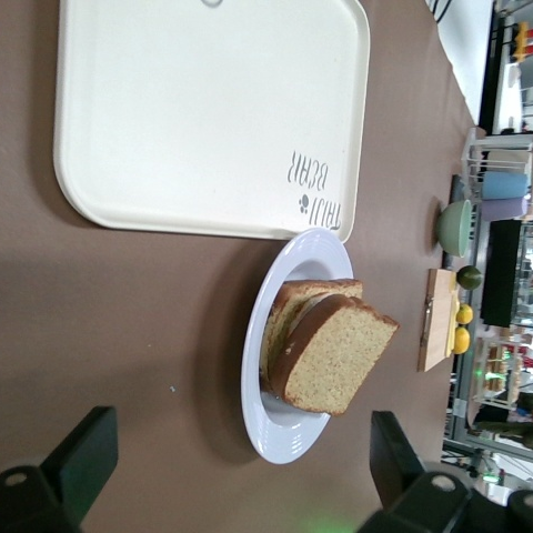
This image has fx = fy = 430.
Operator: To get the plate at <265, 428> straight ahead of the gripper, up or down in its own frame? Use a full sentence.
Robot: In the end effector's frame, pointing straight at the plate at <265, 428> requires the gripper to move down.
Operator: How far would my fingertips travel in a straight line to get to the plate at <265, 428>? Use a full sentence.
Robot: The plate at <265, 428> lies roughly 209 mm from the fingertips.
